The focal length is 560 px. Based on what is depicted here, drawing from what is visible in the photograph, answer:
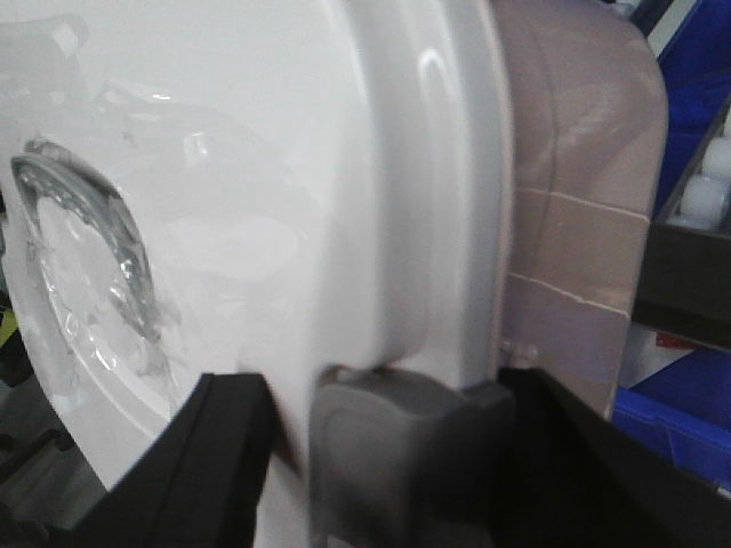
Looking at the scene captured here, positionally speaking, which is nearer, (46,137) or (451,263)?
(451,263)

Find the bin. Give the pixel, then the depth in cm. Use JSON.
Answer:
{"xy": [583, 171], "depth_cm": 10.4}

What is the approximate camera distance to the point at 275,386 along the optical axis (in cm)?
10.9

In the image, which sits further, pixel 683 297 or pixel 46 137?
pixel 683 297

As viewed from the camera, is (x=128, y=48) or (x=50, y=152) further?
(x=50, y=152)

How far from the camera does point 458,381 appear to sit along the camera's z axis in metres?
0.09

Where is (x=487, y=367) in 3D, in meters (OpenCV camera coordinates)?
(0.018, 0.017, 0.088)

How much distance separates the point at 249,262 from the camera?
0.11 m

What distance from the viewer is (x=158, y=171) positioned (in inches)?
4.75

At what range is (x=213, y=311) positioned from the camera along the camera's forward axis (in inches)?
4.84

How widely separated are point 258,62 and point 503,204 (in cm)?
4.6

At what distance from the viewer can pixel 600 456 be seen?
0.08 metres

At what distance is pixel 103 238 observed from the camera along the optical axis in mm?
158

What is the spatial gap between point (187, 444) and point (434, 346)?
0.126 feet

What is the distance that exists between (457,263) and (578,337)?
0.05 m

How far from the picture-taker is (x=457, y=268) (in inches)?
3.31

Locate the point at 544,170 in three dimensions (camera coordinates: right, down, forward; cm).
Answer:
(2.9, -1.4, 9.6)

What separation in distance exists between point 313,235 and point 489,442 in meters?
0.04
